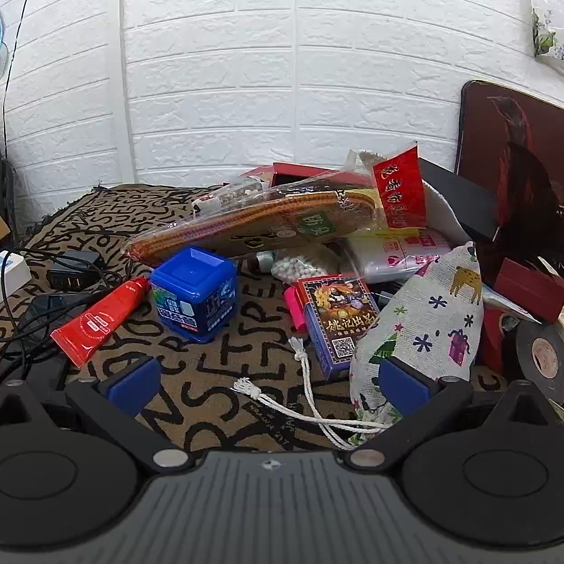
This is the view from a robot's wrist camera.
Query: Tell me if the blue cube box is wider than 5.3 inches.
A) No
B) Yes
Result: A) No
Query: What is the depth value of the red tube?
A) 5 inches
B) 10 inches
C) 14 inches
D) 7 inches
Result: B) 10 inches
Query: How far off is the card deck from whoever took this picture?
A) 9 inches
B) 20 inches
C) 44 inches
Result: A) 9 inches
